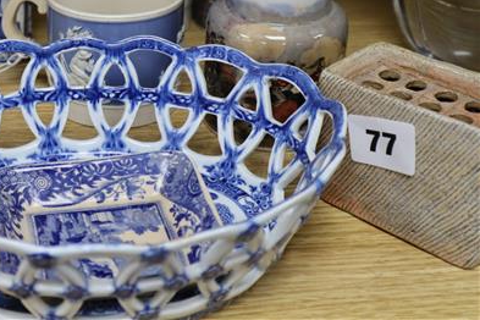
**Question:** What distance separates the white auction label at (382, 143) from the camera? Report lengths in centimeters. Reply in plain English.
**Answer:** It's about 70.4 centimeters away.

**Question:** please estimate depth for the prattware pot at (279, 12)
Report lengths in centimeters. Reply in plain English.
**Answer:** About 75.0 centimeters from the camera.

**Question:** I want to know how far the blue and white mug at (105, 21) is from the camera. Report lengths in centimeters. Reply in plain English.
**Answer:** The blue and white mug at (105, 21) sits about 77.4 centimeters away.

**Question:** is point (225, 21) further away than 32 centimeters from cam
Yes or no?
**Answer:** Yes

